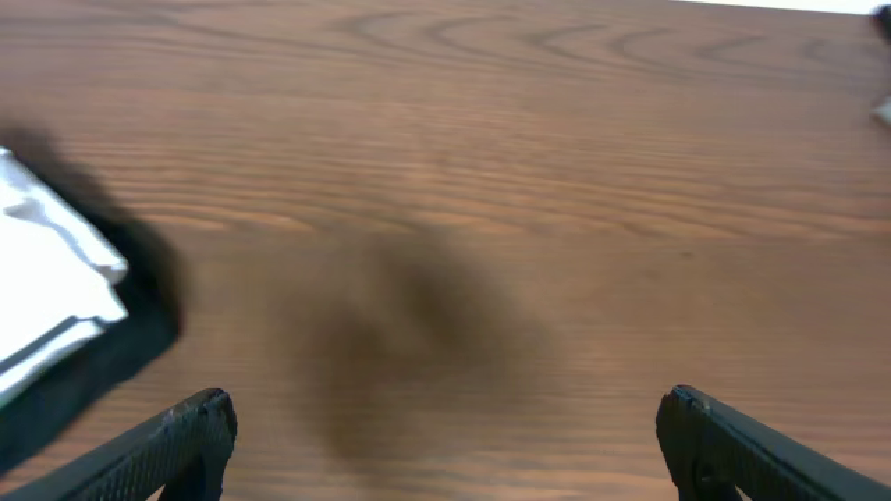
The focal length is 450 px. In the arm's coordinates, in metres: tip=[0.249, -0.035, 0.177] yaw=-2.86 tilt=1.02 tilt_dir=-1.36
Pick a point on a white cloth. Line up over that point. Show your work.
White cloth: at (63, 266)
Where the gripper would land: (407, 485)
Offset right in the picture: about -0.164 m
Offset up in the picture: about 0.080 m
Picture right, in the arm's axes = (cos(yaw), sin(yaw)) = (cos(-2.86), sin(-2.86)) = (-0.961, -0.278)
Picture up, in the arm's axes = (-sin(yaw), cos(yaw)) = (0.278, -0.961)
Move = offset right * picture right + offset up * picture up = -0.164 * (-0.961, -0.278) + 0.080 * (0.278, -0.961) = (0.180, -0.031) m
New position = tip + move = (0.249, -0.035) + (0.180, -0.031) = (0.429, -0.066) m
Length of the move = sqrt(0.180^2 + (-0.031)^2) = 0.183 m
Lined up before moving (within 0.02 m)? 0.183 >= 0.02, so no
